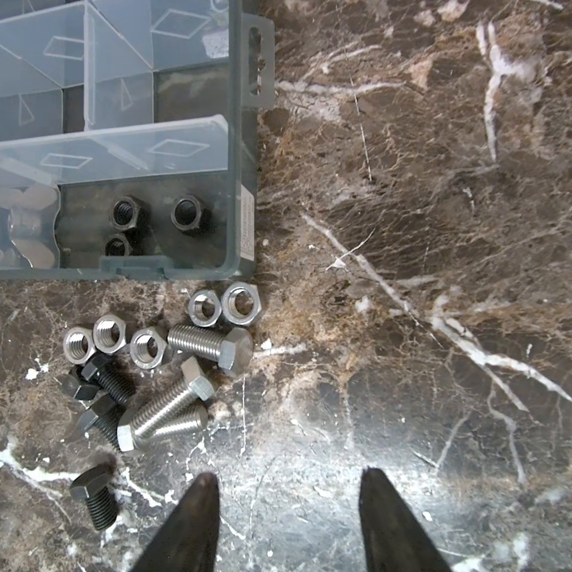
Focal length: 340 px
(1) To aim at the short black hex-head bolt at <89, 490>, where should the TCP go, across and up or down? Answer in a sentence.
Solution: That's 0.123m left and 0.106m down.
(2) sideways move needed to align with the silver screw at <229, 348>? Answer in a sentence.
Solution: It comes to 0.032m left.
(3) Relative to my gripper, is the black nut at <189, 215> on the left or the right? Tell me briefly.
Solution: Hmm, left.
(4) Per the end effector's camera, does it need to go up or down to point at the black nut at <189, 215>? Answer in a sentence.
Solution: Move up in the image.
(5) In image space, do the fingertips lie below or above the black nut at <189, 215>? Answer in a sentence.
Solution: The fingertips appear below the black nut at <189, 215> in the photo.
